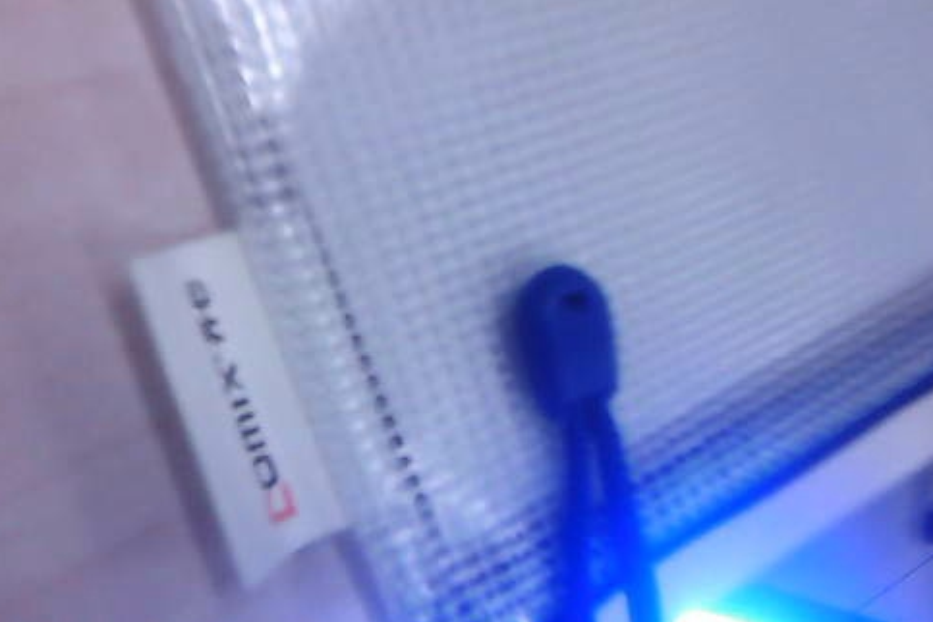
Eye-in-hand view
When you look at this picture and think about how far things are from the camera, which would you say is nearer, the white label seen at column 252, row 439 or the fine woven-looking grid seen at column 792, row 136? Tell me briefly. -> the white label
Let me know the length of the white label seen at column 252, row 439. Round it. Tell me briefly. -> Roughly 4 cm.
